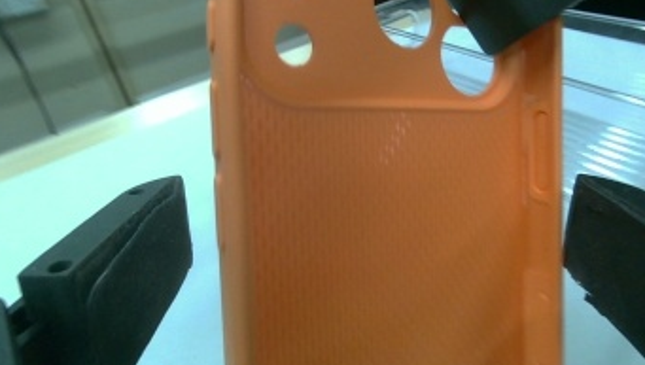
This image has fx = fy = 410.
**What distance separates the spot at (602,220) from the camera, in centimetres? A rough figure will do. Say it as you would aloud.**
Nine centimetres

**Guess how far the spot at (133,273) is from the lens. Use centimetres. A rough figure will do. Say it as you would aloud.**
Eight centimetres

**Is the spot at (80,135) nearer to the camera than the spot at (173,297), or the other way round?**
The spot at (173,297)

